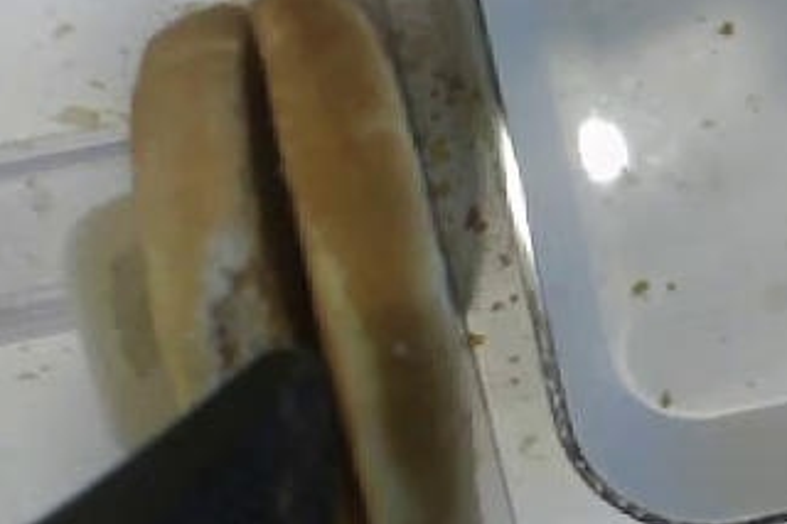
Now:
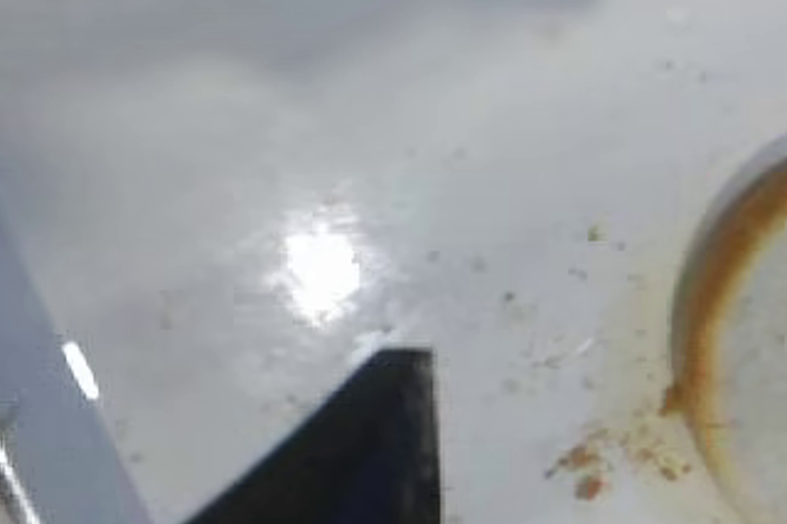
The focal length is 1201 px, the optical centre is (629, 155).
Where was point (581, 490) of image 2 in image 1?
out of view
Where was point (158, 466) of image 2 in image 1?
out of view
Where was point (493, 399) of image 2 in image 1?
out of view
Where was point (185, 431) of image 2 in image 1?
out of view
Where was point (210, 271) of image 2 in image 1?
out of view
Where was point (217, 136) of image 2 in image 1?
out of view
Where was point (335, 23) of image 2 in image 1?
out of view
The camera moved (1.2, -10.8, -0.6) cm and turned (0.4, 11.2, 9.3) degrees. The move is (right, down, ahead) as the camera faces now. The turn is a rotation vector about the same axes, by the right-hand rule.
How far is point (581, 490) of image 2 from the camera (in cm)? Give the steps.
In image 1: out of view, so can't triangulate
Depth by eye ~ 23.3 cm
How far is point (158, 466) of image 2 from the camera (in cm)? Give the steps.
In image 1: out of view, so can't triangulate
Depth by eye ~ 20.7 cm
